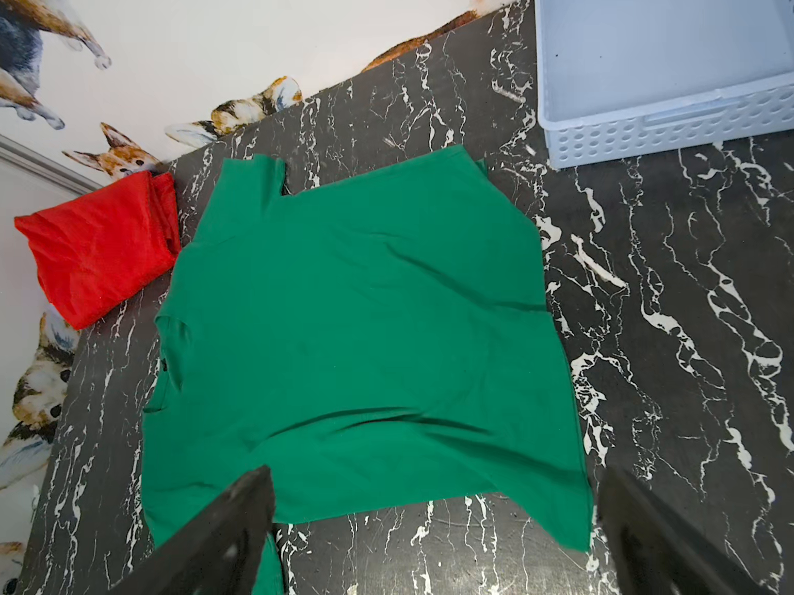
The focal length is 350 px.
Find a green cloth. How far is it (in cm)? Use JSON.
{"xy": [367, 364], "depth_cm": 42.1}
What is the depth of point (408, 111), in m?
0.517
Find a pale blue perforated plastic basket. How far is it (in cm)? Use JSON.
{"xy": [676, 61], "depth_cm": 39.2}
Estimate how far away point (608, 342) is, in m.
0.338
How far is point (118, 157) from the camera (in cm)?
71.3
